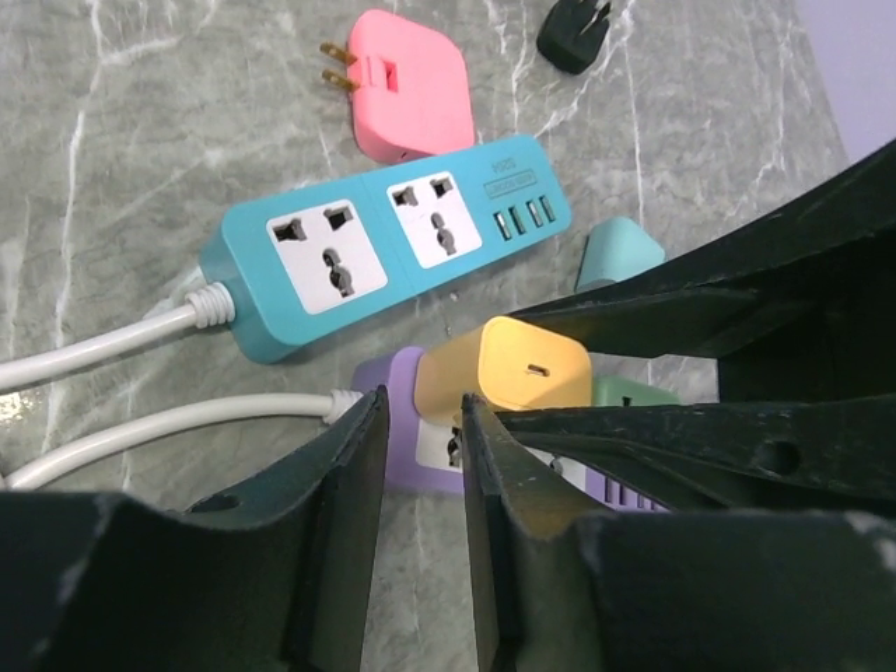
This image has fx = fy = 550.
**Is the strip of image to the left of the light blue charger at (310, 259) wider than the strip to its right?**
no

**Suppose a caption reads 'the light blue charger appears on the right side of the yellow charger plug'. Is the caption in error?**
yes

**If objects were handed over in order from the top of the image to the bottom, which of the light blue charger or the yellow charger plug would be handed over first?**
the light blue charger

